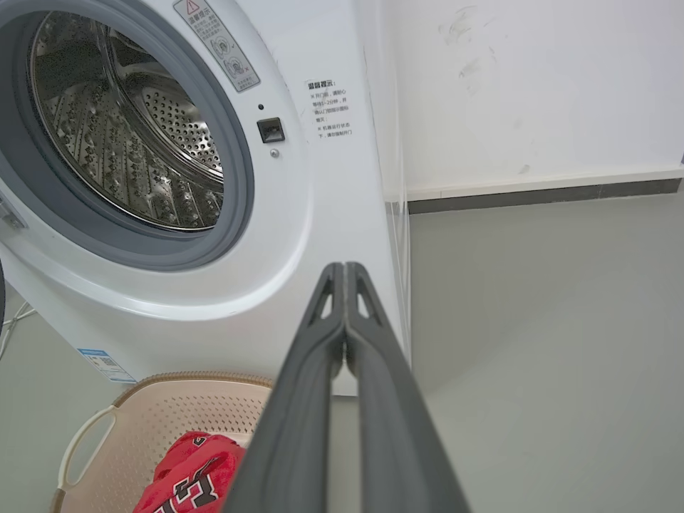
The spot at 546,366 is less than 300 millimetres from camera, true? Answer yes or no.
no
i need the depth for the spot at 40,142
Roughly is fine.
18 inches.
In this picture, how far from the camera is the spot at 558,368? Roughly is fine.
23 inches.
